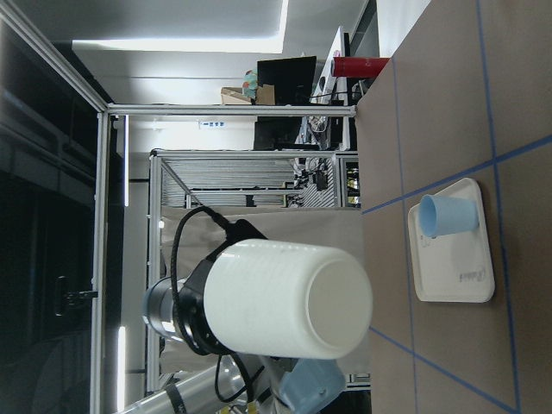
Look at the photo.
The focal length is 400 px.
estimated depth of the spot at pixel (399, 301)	109 centimeters
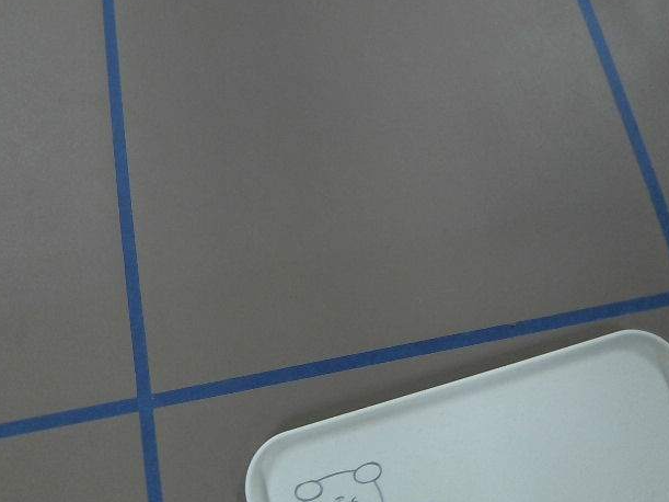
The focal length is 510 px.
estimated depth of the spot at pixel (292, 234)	39 centimeters
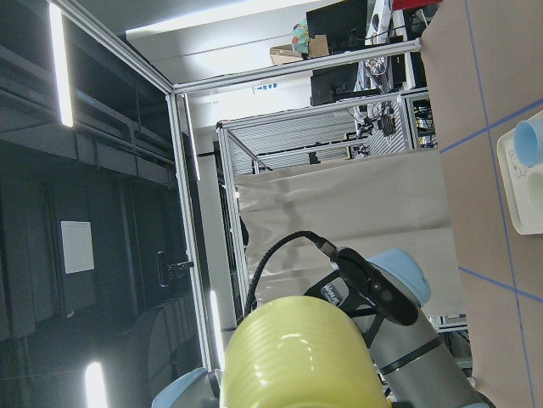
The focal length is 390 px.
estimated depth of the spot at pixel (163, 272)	138 centimeters
